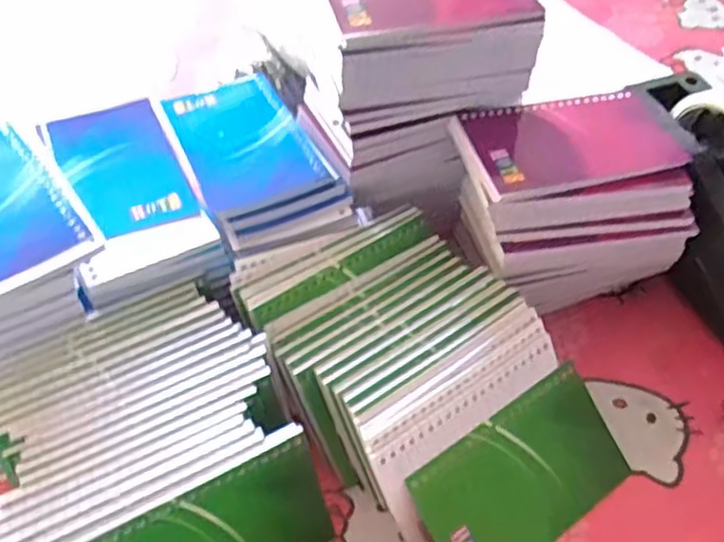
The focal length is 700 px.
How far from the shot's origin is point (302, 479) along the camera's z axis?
365 mm

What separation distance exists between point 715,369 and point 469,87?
0.825 ft

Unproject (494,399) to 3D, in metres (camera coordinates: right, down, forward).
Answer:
(0.075, 0.072, 0.394)

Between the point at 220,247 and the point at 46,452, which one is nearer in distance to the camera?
the point at 46,452

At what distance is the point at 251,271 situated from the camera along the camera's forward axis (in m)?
0.419

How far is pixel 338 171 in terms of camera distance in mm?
460

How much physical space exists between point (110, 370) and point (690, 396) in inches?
14.19

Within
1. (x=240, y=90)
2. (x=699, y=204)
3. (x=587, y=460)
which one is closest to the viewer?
(x=587, y=460)

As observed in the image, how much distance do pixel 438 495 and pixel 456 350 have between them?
0.264ft

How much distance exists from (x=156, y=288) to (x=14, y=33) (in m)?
0.465

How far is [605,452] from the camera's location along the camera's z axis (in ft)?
1.377

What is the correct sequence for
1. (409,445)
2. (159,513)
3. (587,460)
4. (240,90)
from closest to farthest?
(159,513) < (409,445) < (587,460) < (240,90)

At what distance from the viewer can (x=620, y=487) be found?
414mm

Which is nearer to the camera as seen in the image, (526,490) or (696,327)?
(526,490)

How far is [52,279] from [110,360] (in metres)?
0.055

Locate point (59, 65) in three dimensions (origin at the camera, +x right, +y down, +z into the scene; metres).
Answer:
(-0.294, -0.199, 0.678)

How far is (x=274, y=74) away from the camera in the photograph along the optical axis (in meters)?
0.579

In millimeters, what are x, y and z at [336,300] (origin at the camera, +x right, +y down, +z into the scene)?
(-16, 18, 424)

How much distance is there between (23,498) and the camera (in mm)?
329

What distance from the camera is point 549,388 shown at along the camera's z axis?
412 millimetres

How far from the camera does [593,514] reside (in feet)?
1.313

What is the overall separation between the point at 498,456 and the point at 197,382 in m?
0.172

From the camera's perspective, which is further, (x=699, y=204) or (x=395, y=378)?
(x=699, y=204)
